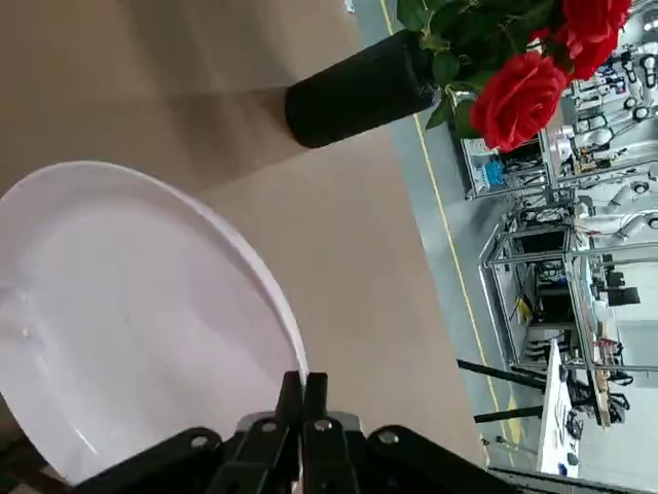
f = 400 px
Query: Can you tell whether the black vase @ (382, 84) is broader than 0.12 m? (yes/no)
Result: No.
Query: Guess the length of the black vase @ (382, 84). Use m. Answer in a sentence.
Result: Tip to tip, the black vase @ (382, 84) measures about 0.201 m.
